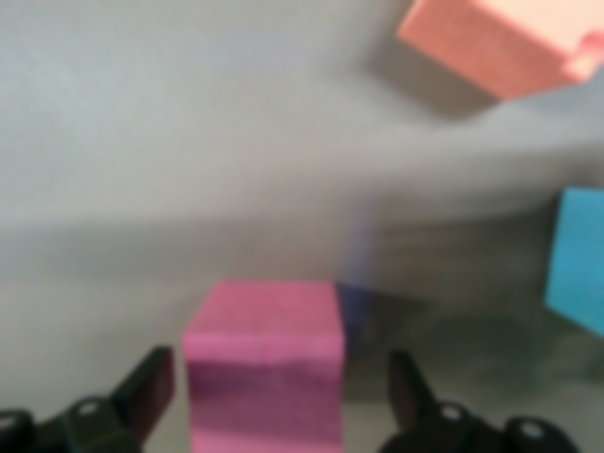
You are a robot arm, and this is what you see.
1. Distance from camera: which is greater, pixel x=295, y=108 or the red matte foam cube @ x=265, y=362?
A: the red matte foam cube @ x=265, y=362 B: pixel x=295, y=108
B
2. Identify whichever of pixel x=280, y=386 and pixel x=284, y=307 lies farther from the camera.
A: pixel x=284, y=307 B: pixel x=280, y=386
A
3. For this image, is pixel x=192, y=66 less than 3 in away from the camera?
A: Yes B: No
B
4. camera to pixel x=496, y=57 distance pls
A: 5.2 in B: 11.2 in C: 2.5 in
A
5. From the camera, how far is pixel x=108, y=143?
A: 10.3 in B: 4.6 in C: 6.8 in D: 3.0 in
C
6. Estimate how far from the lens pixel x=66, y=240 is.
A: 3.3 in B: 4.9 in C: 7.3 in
C
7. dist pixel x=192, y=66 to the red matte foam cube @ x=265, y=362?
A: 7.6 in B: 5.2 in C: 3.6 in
B
